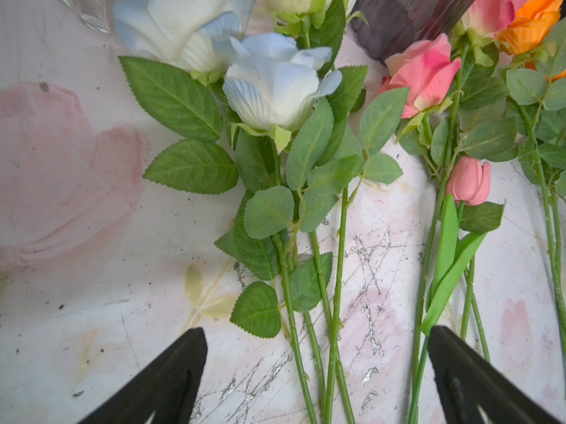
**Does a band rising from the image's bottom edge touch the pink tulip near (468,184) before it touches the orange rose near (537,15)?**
yes

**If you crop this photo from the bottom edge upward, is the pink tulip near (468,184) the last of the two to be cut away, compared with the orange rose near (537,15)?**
no

